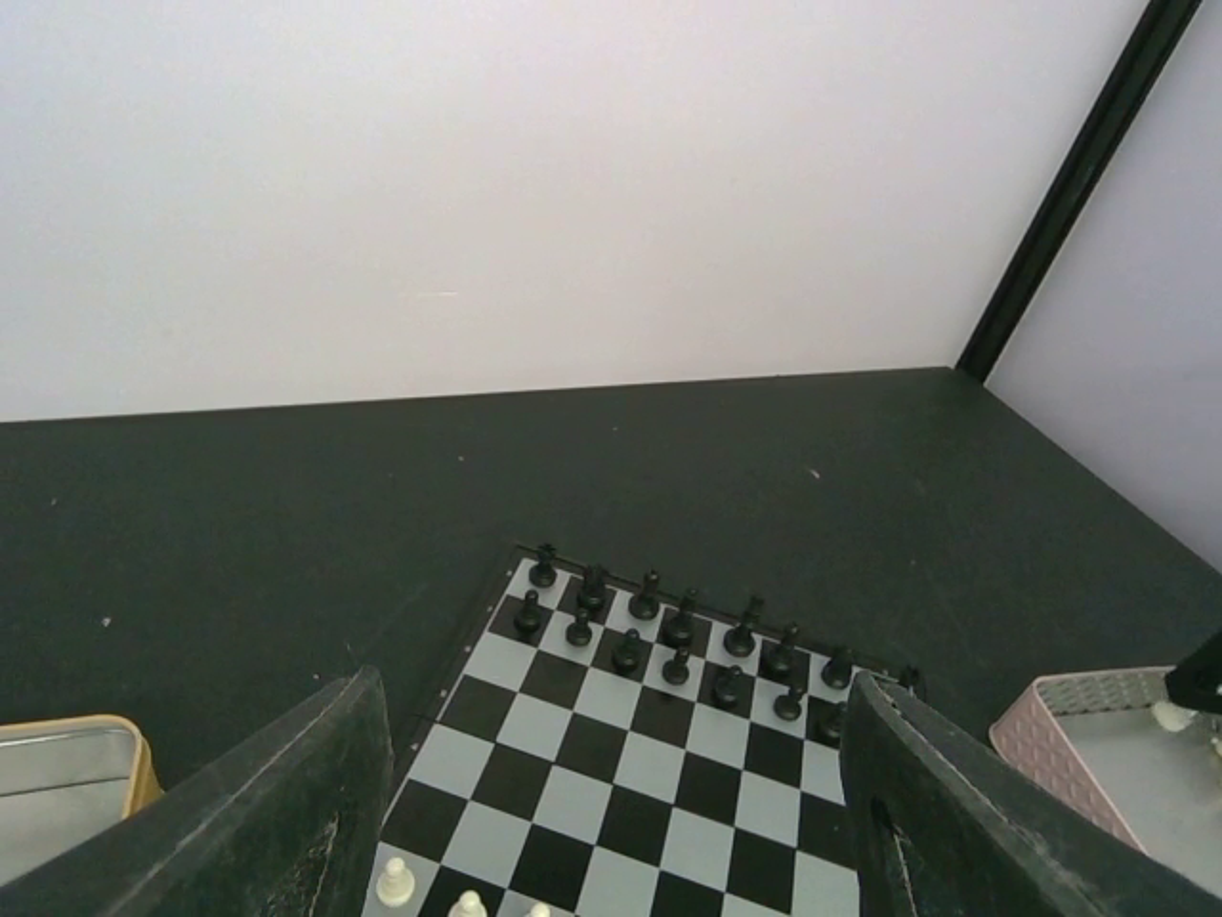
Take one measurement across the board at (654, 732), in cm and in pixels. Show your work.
True size ≈ 21.5 cm
Opposite edges: (421, 732), (818, 732)
Size in pixels = 818 − 421 = 397 px
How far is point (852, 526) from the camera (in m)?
0.595
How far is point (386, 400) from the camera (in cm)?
62.1
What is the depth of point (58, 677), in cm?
38.0
